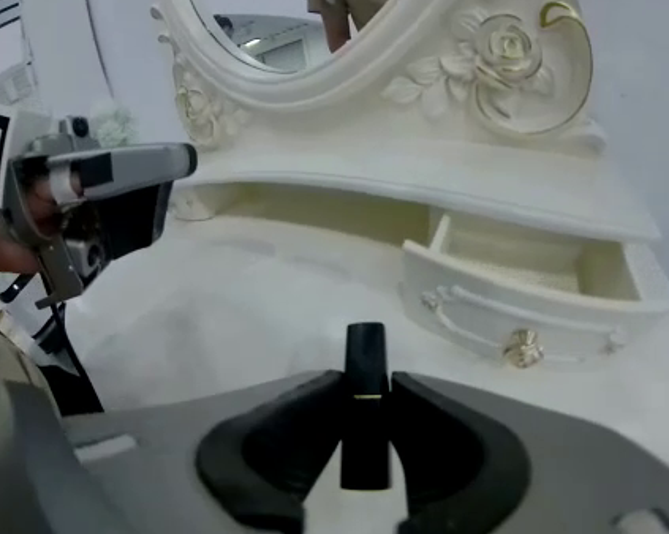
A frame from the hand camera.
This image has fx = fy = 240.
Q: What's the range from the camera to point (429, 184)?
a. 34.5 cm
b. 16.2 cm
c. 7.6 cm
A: b
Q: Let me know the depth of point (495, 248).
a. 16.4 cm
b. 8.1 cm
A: a
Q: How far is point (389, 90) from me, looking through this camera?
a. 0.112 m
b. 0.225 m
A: b
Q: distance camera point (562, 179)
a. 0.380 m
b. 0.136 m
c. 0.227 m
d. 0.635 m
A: b
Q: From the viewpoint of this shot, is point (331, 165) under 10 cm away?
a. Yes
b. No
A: b
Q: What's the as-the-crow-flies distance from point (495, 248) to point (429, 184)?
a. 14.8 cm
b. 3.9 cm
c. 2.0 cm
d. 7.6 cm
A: d
